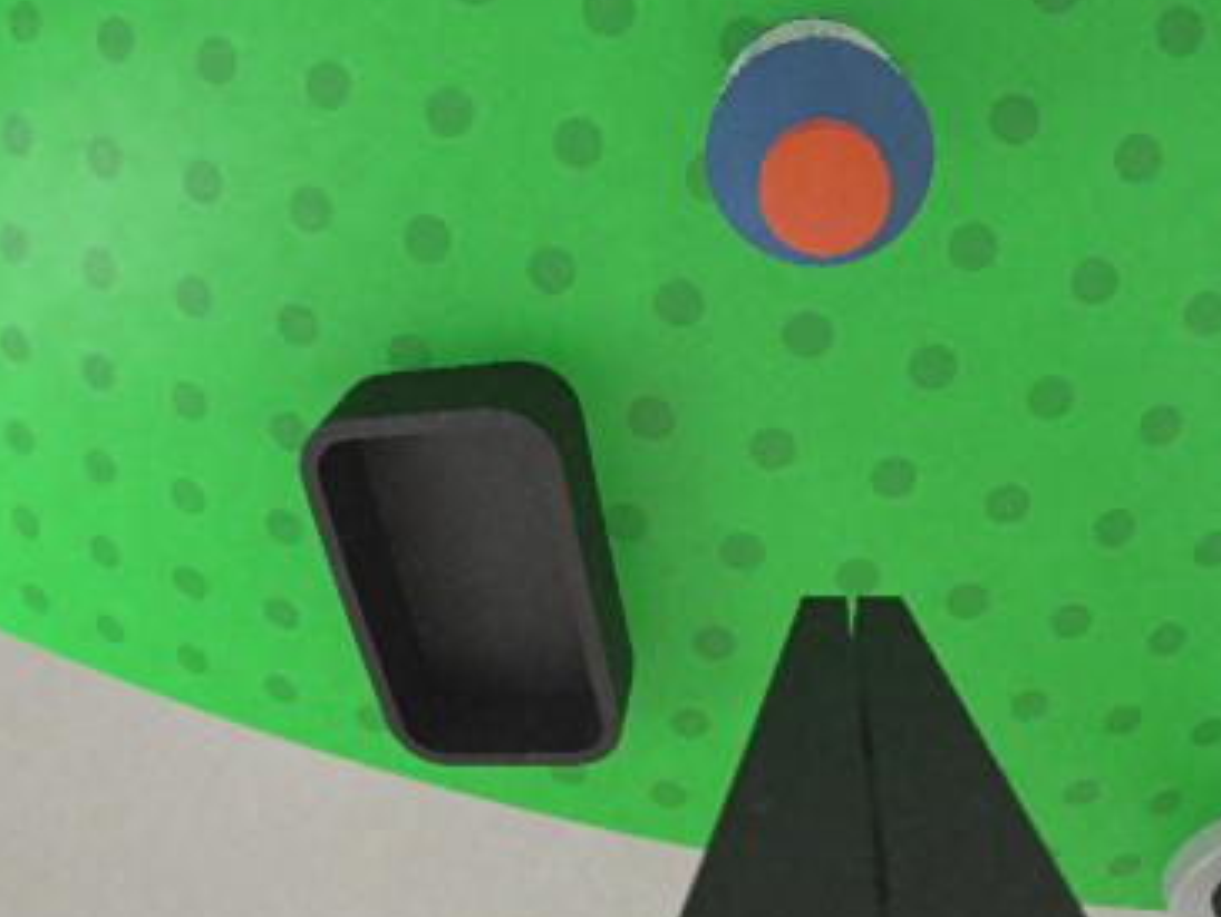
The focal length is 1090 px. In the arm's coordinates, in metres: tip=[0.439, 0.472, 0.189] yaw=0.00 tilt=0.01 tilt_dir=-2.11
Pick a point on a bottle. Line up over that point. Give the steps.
Bottle: at (817, 158)
Spot straight below the gripper: (816, 243)
Error right in the image ~ -0.001 m
Error up in the image ~ 0.026 m
Image right, in the arm's axes = (cos(yaw), sin(yaw)) = (cos(0.00), sin(0.00)) = (1.000, 0.000)
Image up, in the arm's axes = (-sin(yaw), cos(yaw)) = (0.000, 1.000)
Move = error right * image right + error up * image up = -0.001 * (1.000, 0.000) + 0.026 * (0.000, 1.000) = (-0.001, 0.026) m
New position = tip + move = (0.439, 0.472) + (-0.001, 0.026) = (0.438, 0.498) m
Length of the move = sqrt((-0.001)**2 + 0.026**2) = 0.026 m
Lined up before the move (within 0.02 m)? 0.026 >= 0.02, so no
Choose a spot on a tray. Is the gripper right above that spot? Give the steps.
Tray: at (476, 563)
Spot straight below the gripper: (816, 243)
Error right in the image ~ -0.133 m
Error up in the image ~ -0.174 m
Image right, in the arm's axes = (cos(yaw), sin(yaw)) = (cos(0.00), sin(0.00)) = (1.000, 0.000)
Image up, in the arm's axes = (-sin(yaw), cos(yaw)) = (0.000, 1.000)
Move = error right * image right + error up * image up = -0.133 * (1.000, 0.000) + (-0.174) * (0.000, 1.000) = (-0.133, -0.174) m
New position = tip + move = (0.439, 0.472) + (-0.133, -0.174) = (0.306, 0.298) m
Length of the move = sqrt((-0.133)**2 + (-0.174)**2) = 0.219 m
Lined up (within 0.02 m)? 0.219 >= 0.02, so no
